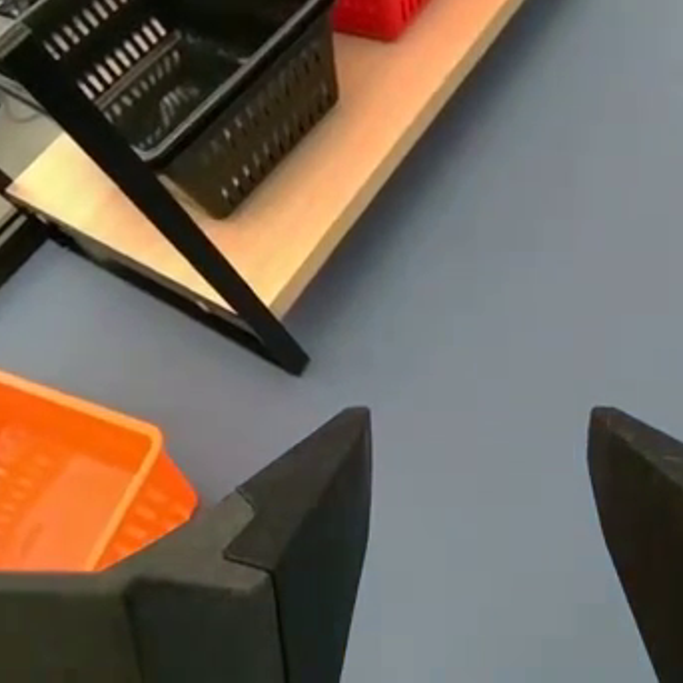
> The black basket at (188, 44) closer than 65 cm to the fingertips? Reply YES or NO.
YES
